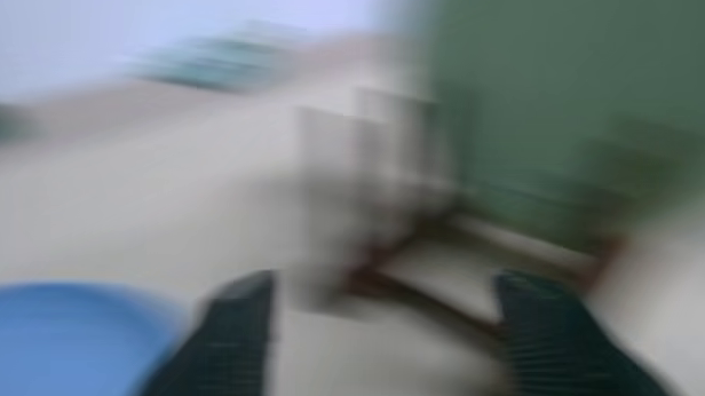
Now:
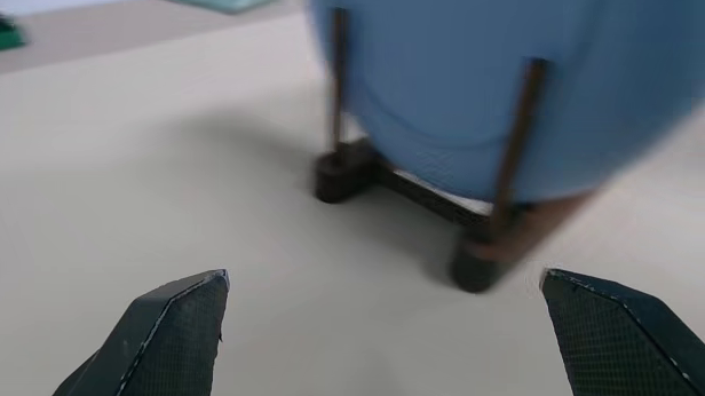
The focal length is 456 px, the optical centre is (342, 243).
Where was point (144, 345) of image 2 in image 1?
on the gripper
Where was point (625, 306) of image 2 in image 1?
on the gripper
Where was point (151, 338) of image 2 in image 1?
on the gripper
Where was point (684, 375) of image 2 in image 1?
on the gripper
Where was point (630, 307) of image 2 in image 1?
on the gripper
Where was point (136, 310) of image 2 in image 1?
on the gripper
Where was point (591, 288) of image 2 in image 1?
on the gripper
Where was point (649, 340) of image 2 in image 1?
on the gripper
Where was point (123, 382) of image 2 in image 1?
on the gripper
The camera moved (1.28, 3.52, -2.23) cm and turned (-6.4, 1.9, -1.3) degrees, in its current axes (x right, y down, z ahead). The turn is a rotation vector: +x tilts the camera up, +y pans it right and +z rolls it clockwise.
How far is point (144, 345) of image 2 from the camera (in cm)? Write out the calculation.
Match in image 1: it moves with the camera, so can't triangulate
Estimated depth ≈ 6.4 cm
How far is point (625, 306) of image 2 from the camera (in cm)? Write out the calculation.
Match in image 1: it moves with the camera, so can't triangulate
Estimated depth ≈ 7.4 cm
